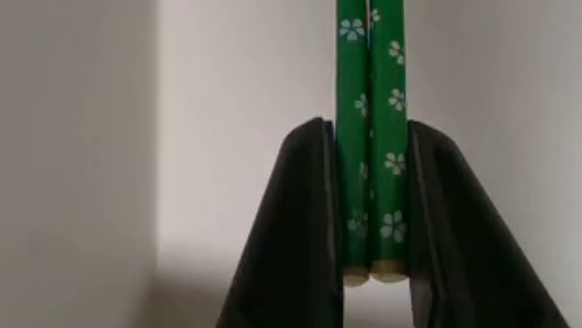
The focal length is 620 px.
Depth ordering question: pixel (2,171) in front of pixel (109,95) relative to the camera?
yes
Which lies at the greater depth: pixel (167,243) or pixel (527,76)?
pixel (167,243)
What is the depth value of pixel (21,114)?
7.7 inches
